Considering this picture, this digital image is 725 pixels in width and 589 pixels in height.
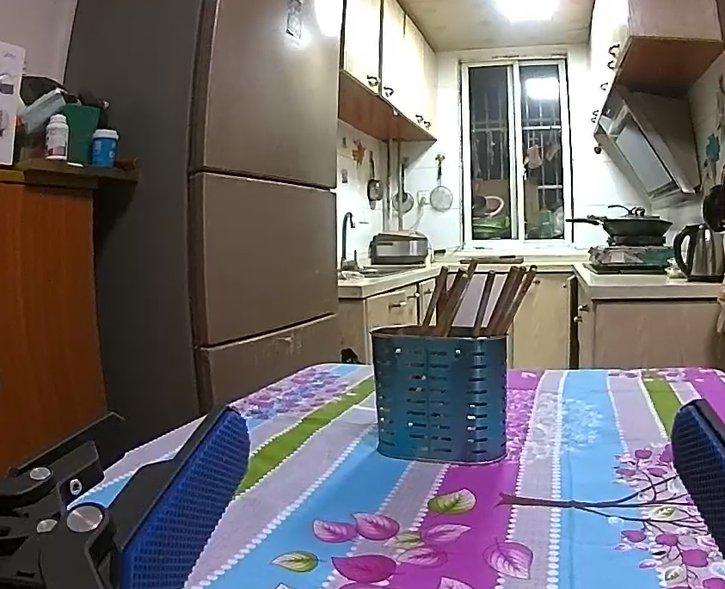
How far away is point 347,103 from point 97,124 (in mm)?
1778

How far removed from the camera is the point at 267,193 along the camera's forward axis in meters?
1.200

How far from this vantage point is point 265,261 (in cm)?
120.4

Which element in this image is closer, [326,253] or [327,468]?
[327,468]

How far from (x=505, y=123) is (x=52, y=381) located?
344.0 centimetres

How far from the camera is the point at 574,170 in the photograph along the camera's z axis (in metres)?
3.444

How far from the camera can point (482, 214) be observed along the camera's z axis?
3736mm

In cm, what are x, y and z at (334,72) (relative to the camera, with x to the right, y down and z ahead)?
(-9.6, -63.6, 144.6)

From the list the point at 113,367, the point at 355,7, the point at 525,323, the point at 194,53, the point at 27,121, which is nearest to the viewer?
the point at 27,121

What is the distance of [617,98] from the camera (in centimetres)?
216.8

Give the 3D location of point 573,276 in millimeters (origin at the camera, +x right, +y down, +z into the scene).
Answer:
(1240, -97, 2964)

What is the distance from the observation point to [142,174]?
3.594ft

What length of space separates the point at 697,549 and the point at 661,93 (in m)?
2.368

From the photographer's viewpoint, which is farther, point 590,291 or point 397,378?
point 590,291

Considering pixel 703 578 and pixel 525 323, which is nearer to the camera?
pixel 703 578

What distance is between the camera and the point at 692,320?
152.0 centimetres

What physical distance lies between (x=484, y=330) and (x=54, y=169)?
0.849 metres

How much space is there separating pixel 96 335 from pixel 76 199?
0.947 ft

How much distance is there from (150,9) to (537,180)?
3.084m

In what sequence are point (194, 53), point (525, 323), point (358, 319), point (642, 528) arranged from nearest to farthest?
point (642, 528) → point (194, 53) → point (358, 319) → point (525, 323)

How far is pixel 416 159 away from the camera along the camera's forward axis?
370.5 centimetres

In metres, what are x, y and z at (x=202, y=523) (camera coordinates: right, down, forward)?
(-0.035, 0.047, 0.100)

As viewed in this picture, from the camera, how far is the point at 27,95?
0.994m
